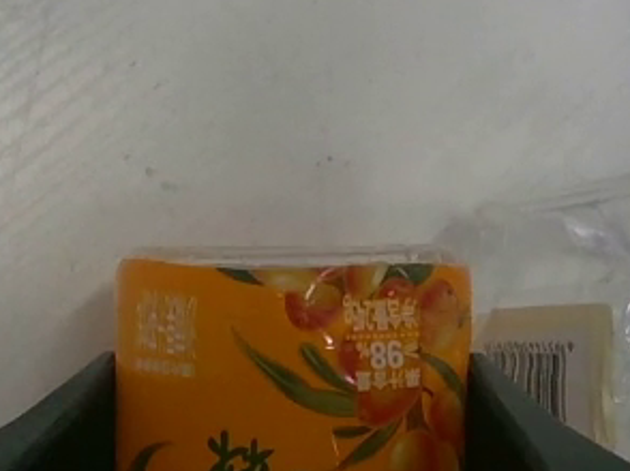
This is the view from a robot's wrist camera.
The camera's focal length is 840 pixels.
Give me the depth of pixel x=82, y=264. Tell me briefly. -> From the lens, pixel x=82, y=264 is about 170 millimetres away.
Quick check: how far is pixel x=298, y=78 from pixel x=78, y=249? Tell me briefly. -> The segment joining pixel x=298, y=78 and pixel x=78, y=249 has a length of 66 millimetres.
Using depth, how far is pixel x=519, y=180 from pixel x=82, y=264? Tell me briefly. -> Straight-line distance, pixel x=519, y=180 to pixel x=82, y=264: 118 millimetres.
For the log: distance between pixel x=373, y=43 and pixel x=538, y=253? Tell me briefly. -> distance from pixel x=373, y=43 to pixel x=538, y=253 is roughly 71 millimetres
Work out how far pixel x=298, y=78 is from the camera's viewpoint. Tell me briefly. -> Pixel x=298, y=78 lies at roughly 199 millimetres from the camera.
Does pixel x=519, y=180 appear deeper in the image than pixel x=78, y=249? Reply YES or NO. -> YES
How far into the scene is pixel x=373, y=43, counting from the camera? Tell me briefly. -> Pixel x=373, y=43 is at a depth of 210 millimetres.
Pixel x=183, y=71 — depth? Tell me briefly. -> In camera coordinates, pixel x=183, y=71 has a depth of 186 millimetres.
